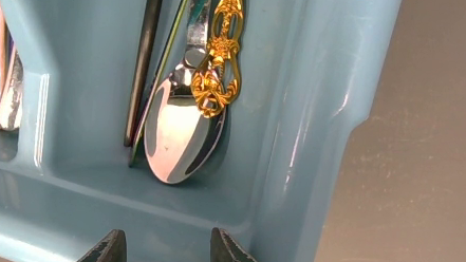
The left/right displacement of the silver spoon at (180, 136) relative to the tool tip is 5 mm right.
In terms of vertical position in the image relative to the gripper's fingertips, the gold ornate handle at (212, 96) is further up.
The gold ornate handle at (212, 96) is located 90 mm from the end effector's fingertips.
